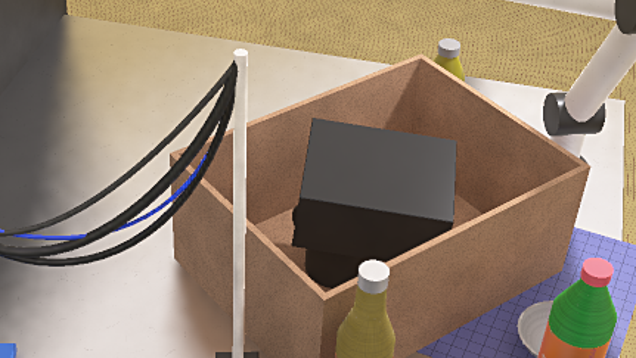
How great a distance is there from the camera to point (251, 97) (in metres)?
1.690

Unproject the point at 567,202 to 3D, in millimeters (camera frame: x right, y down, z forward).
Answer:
(298, 29, 1323)

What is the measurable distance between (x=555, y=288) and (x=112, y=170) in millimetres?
627

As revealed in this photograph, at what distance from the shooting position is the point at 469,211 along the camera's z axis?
4.905 ft

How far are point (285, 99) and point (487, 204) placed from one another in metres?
0.385

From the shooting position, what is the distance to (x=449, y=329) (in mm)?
1311

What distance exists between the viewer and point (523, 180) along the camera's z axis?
55.23 inches

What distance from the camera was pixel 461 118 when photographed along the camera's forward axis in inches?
57.43

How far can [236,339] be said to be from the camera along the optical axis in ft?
3.841

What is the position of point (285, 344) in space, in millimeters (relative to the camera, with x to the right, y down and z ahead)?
(-36, 186, 1217)

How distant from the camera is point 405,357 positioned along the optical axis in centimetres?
128.0

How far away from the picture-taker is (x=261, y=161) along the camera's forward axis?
4.556 feet

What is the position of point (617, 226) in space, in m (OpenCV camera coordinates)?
(0.404, 0.064, 1.493)

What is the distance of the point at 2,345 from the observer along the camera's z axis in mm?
1239

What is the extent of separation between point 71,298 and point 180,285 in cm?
13.7
